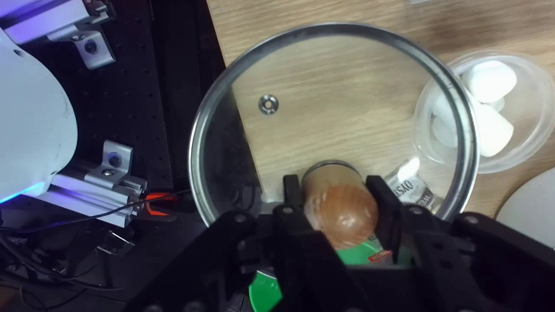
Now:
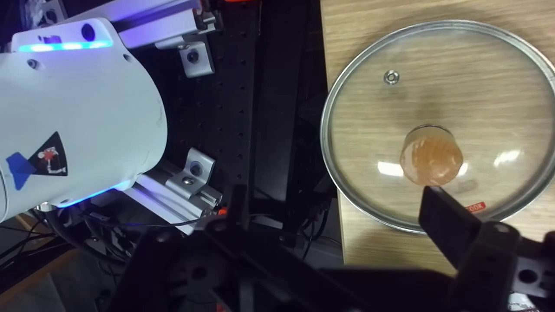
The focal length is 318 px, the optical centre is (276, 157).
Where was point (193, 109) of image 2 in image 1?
[101, 101]
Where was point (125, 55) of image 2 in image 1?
[15, 51]
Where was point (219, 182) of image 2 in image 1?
[141, 170]
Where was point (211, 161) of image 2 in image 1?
[129, 149]
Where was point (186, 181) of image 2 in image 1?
[106, 173]
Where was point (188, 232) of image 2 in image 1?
[117, 222]
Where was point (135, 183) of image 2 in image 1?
[50, 186]
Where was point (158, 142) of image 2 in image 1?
[68, 134]
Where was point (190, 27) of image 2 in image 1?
[82, 15]
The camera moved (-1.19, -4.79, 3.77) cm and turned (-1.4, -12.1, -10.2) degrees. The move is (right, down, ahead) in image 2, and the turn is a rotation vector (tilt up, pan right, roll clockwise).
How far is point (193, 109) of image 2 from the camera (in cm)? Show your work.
Same point in image 1: (101, 101)
Lens distortion: small
With the camera's turn undone = (101, 101) rotated by (1.4, 12.1, 10.2) degrees = (191, 76)
Shift in y = 76 - 109 = -33 px
Pixels from centre = 76 - 157 = -81 px
Depth = (focal length * move down - pixels from centre * move ahead) / shift = (318 * (-4.79) - (-81) * 3.77) / (-33) = (-1523.22 - (-305.37)) / (-33) = -1217.85 / (-33) = 36.9 cm
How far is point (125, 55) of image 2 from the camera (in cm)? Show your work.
Same point in image 1: (15, 51)
Lens distortion: small
With the camera's turn undone = (15, 51) rotated by (1.4, 12.1, 10.2) degrees = (130, 22)
Shift in y = 22 - 55 = -33 px
Pixels from centre = 22 - 157 = -135 px
Depth = (focal length * move down - pixels from centre * move ahead) / shift = (318 * (-4.79) - (-135) * 3.77) / (-33) = (-1523.22 - (-508.95)) / (-33) = -1014.27 / (-33) = 30.7 cm
